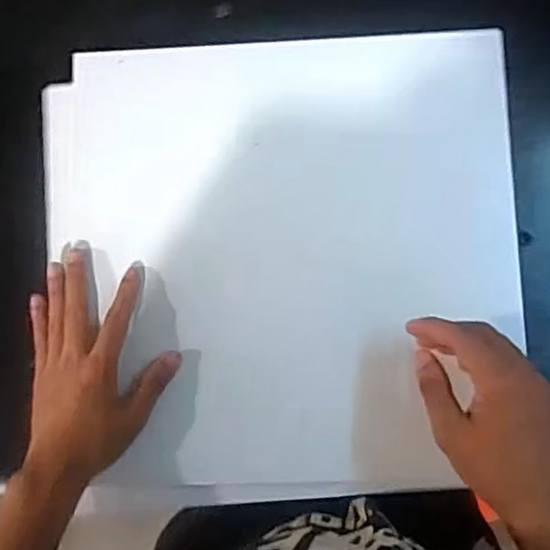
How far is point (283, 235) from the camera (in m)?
0.536
